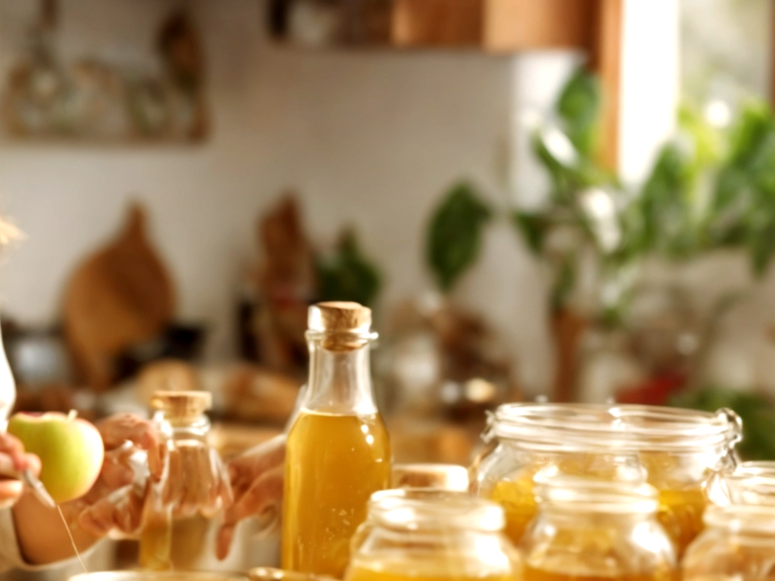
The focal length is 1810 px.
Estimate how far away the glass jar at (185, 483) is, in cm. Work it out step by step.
Edges: (196, 390), (181, 570)
Real size ≈ 15.2 cm
Apparent size = √((196 - 181)² + (570 - 390)²) = 181 px
Depth = focal length · real size / apparent size = 1810 · 15.2 / 181 = 152.0 cm
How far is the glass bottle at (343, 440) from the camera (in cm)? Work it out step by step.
Edges: (347, 302), (331, 577)
Real size ≈ 23.2 cm
Apparent size = √((347 - 331)² + (577 - 302)²) = 275 px
Depth = focal length · real size / apparent size = 1810 · 23.2 / 275 = 152.7 cm
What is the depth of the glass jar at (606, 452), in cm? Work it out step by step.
Edges: (486, 443), (736, 460)
Real size ≈ 21.0 cm
Apparent size = √((736 - 486)² + (460 - 443)²) = 251 px
Depth = focal length · real size / apparent size = 1810 · 21.0 / 251 = 151.4 cm
